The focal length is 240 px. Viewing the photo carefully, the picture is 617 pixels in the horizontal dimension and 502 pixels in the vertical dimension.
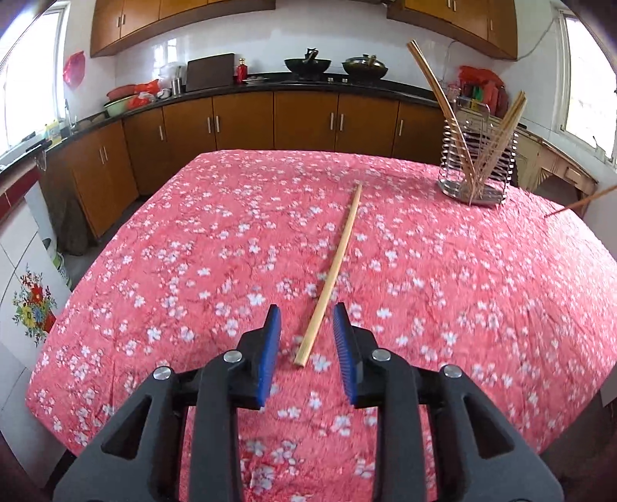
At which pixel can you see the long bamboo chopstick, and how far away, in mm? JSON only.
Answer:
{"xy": [331, 276], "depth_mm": 182}

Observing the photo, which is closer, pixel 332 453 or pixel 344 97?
pixel 332 453

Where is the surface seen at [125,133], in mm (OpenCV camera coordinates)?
(-1335, -857, 1190)

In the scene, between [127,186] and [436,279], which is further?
[127,186]

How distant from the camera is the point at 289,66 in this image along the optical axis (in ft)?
3.974

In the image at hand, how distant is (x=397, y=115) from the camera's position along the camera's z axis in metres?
1.216

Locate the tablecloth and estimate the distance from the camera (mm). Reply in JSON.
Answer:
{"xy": [462, 290], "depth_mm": 174}

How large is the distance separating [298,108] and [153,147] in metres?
1.040

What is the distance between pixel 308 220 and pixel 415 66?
2.075m

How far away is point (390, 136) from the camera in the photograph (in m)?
1.311

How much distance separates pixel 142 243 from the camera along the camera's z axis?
0.202 meters

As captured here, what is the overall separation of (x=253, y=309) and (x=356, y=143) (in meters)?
1.431

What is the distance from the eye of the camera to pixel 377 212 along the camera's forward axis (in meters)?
0.263

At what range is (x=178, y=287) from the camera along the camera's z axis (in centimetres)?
16.5

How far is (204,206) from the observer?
25.9 centimetres

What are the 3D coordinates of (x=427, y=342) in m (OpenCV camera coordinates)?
(0.080, 0.061, 0.138)

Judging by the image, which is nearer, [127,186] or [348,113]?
[348,113]

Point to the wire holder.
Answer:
(476, 170)

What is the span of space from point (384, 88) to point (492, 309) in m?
1.815

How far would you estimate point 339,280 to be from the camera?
18.0 cm
